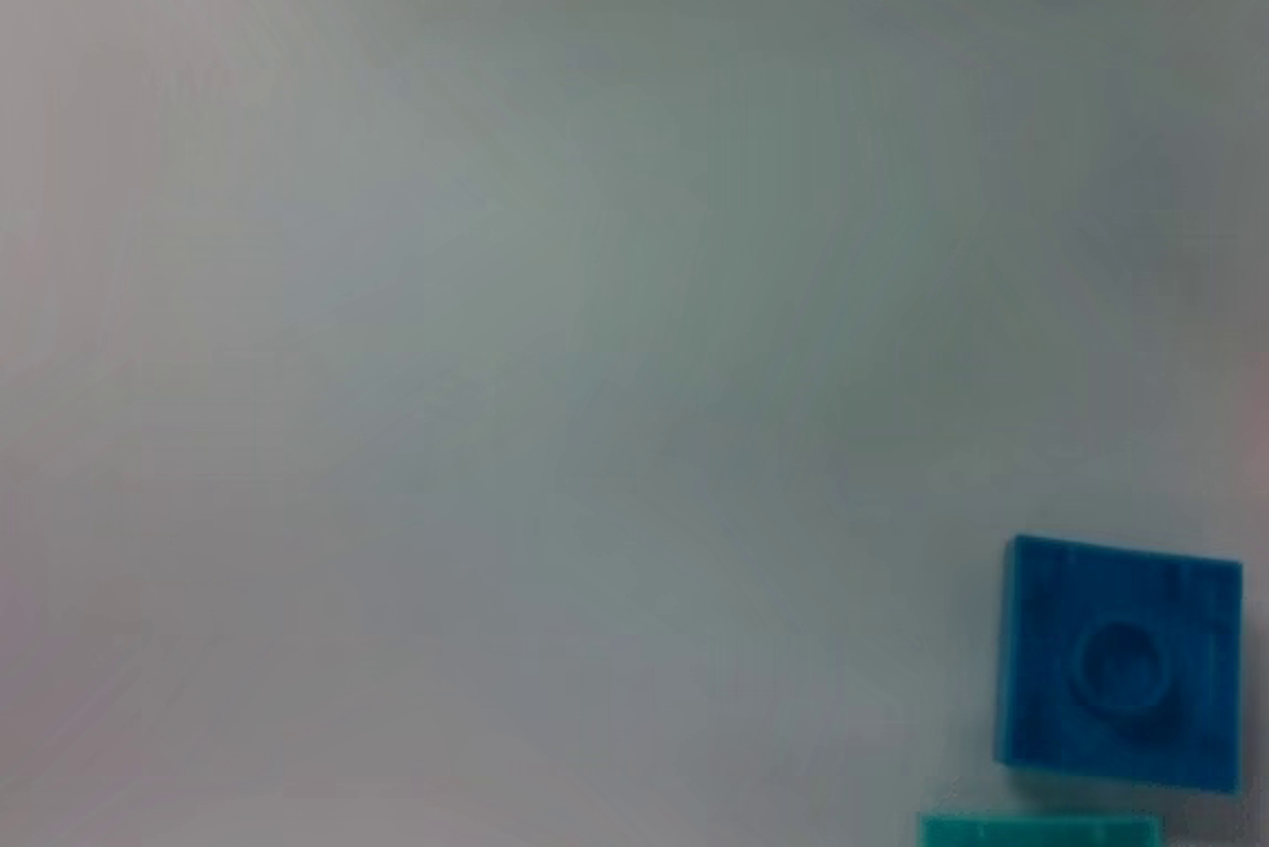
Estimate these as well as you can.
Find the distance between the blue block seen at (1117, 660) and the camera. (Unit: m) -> 0.194 metres
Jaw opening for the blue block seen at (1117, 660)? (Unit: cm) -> 3.4 centimetres
